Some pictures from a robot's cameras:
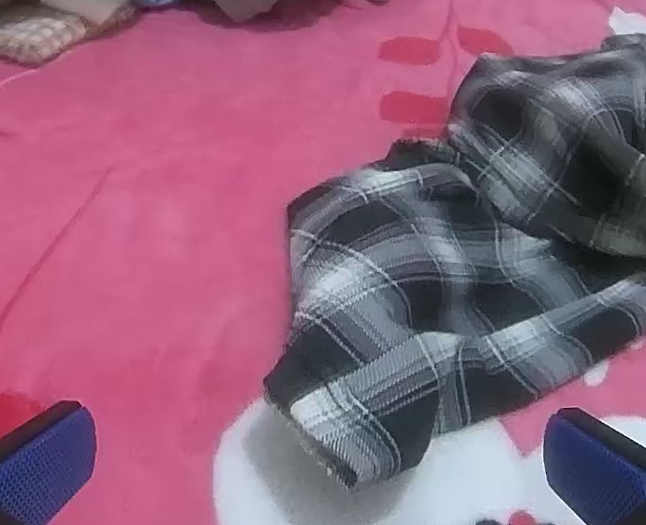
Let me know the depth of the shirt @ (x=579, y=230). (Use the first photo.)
It's 30.4 cm away.
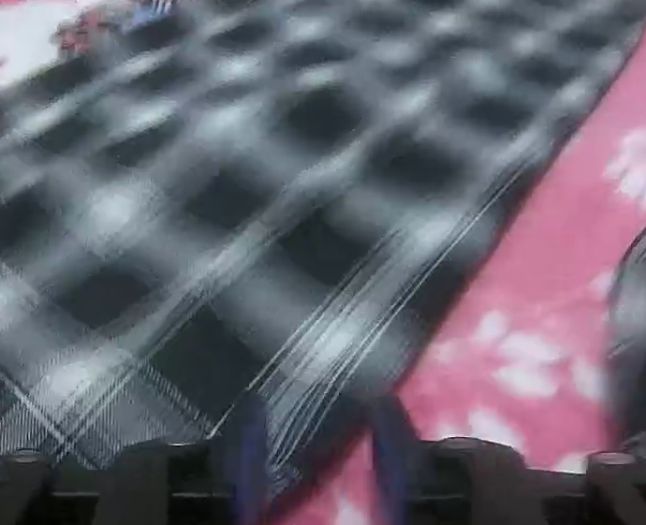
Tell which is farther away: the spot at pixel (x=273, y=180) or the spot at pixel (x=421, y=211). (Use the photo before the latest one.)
I'd go with the spot at pixel (x=273, y=180).
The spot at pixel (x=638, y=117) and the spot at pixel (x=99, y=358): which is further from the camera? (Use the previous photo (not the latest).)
The spot at pixel (x=638, y=117) is further away.
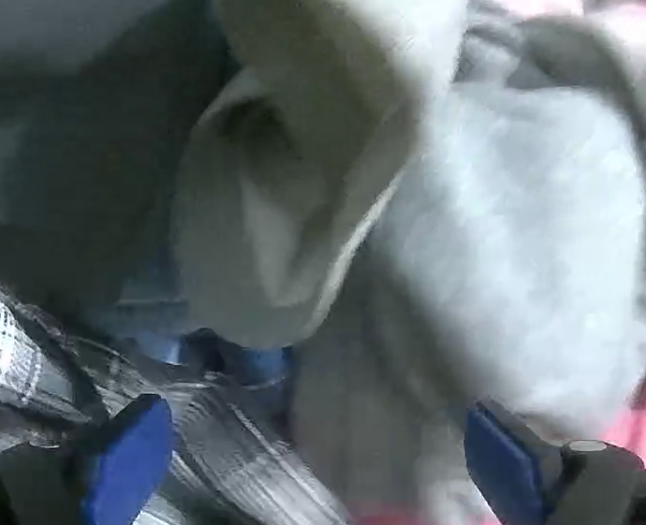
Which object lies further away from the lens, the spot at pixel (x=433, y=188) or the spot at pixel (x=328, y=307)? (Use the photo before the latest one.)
The spot at pixel (x=433, y=188) sits farther back.
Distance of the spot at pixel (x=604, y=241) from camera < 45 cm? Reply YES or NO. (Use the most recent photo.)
YES.
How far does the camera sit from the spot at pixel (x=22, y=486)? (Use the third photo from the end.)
I'd estimate 10.4 cm.
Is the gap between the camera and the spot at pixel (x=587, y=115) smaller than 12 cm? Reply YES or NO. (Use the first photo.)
NO.
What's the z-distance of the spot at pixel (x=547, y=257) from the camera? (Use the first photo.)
I'd estimate 30.5 cm.
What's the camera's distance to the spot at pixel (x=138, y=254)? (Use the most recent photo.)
Approximately 18.1 cm.
